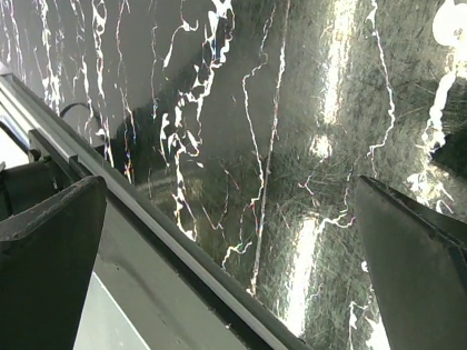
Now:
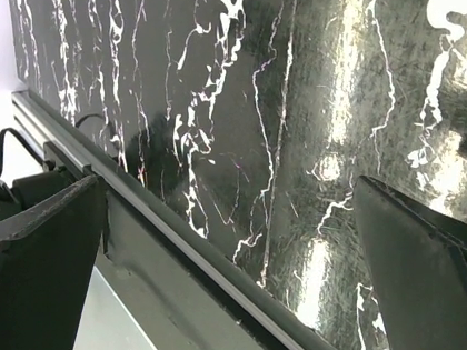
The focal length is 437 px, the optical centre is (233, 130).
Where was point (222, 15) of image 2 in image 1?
[210, 13]
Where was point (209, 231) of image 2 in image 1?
[198, 234]
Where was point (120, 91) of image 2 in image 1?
[105, 84]
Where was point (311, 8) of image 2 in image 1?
[306, 13]
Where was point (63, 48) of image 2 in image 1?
[45, 34]
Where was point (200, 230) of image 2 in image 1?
[189, 232]
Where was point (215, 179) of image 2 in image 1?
[203, 183]
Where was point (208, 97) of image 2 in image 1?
[196, 98]
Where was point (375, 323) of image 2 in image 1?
[368, 343]
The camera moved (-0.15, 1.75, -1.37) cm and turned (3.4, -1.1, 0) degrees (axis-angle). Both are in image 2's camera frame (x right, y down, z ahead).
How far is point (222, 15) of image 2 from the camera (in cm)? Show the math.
Match in image 1: (210, 13)
Lens distortion: small
Corrected for the turn = (210, 13) rotated by (-3.4, 1.1, 0) degrees = (219, 40)
Shift in y = 40 - 15 = 25 px
Pixels from centre = 40 - 130 = -90 px
Depth = (focal length * move down - pixels from centre * move ahead) / shift = (437 * 1.75 - (-90) * (-1.37)) / 25 = (764.75 - 123.3) / 25 = 641.45 / 25 = 25.7 cm
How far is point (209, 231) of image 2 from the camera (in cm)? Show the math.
Match in image 1: (198, 234)
Lens distortion: small
Corrected for the turn = (198, 234) rotated by (-3.4, 1.1, 0) degrees = (206, 262)
Shift in y = 262 - 231 = 31 px
Pixels from centre = 262 - 130 = 132 px
Depth = (focal length * move down - pixels from centre * move ahead) / shift = (437 * 1.75 - 132 * (-1.37)) / 31 = (764.75 - (-180.84)) / 31 = 945.59 / 31 = 30.5 cm
